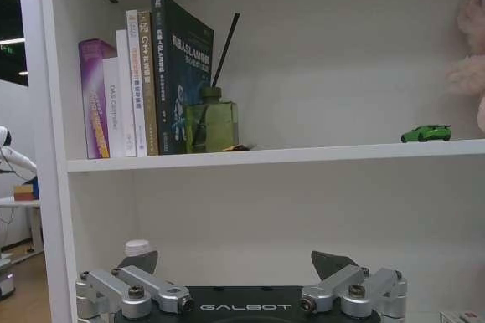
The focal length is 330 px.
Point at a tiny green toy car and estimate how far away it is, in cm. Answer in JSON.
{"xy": [425, 132], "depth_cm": 46.4}
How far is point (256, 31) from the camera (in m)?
0.678
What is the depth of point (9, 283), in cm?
267.9
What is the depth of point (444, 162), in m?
0.636
